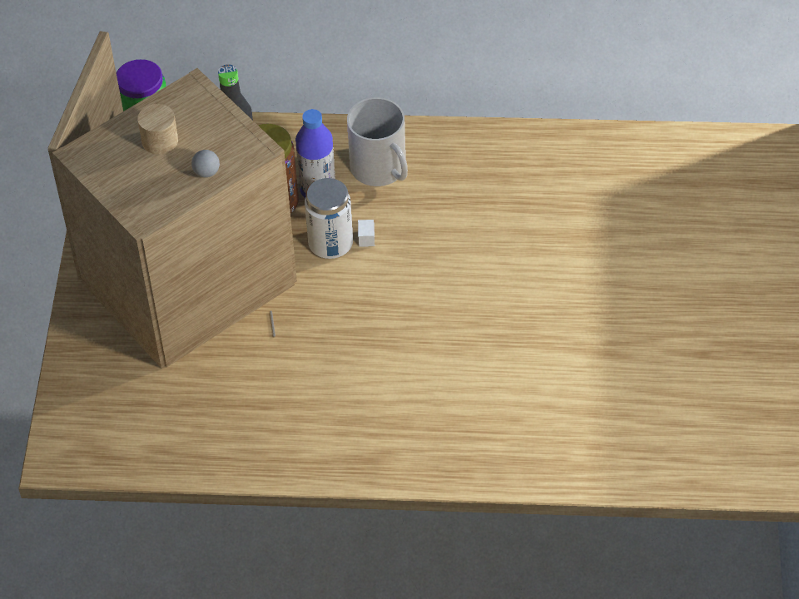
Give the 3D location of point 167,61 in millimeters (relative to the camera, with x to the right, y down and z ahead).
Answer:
(-488, -502, 4448)

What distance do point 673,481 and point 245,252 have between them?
713 mm

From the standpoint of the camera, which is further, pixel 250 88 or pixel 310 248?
pixel 250 88

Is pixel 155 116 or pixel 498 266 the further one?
pixel 498 266

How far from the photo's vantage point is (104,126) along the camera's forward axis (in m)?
3.078

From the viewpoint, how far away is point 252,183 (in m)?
3.036

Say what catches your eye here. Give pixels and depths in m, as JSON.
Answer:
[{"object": "bottle", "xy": [314, 150], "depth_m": 3.287}, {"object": "cylinder", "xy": [157, 129], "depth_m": 3.004}]

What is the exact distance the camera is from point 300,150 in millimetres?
3296

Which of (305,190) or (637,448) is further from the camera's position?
(305,190)

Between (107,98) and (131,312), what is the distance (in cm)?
34.3

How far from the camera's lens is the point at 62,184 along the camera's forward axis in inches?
121.69

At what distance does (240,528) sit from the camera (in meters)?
3.753

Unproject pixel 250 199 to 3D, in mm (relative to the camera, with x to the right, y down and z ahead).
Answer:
(-215, -145, 3058)

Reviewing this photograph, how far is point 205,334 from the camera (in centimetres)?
320.4

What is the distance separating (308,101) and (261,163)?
4.459ft

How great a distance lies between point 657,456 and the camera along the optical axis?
3.078 metres

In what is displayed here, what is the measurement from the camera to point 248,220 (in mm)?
3088

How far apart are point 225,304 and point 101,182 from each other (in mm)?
296
